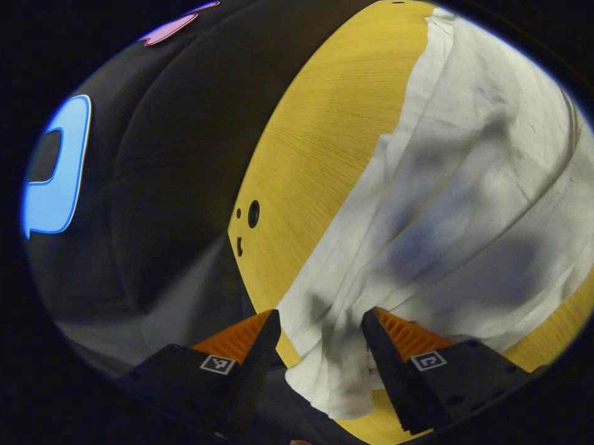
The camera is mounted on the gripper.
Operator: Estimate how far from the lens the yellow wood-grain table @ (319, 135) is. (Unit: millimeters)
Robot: 239 mm
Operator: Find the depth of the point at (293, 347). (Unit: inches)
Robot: 8.4 in
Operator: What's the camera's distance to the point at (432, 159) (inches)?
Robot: 4.3 in
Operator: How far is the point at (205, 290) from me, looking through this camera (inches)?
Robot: 19.8 in
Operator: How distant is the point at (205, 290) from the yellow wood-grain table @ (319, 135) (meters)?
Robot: 0.529 m
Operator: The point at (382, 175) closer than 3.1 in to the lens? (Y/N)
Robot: N
